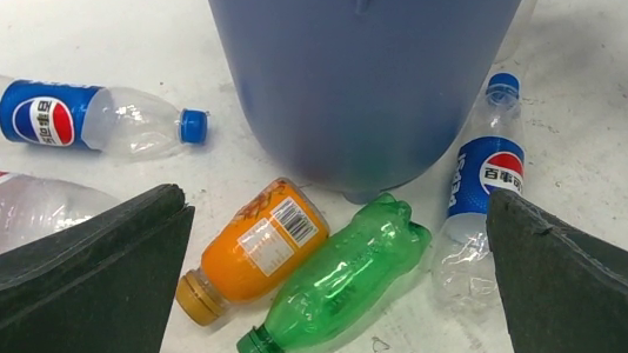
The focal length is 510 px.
Query: If a cursor that belongs on the green bottle at [371, 253] sat on the Pepsi bottle at [121, 121] instead, which way would it be off, right or left?
Result: left
Query: Which direction, right or left, should a viewer glance to move from the green bottle at [371, 253] over to the Pepsi bottle at [121, 121] in this picture?
Result: left
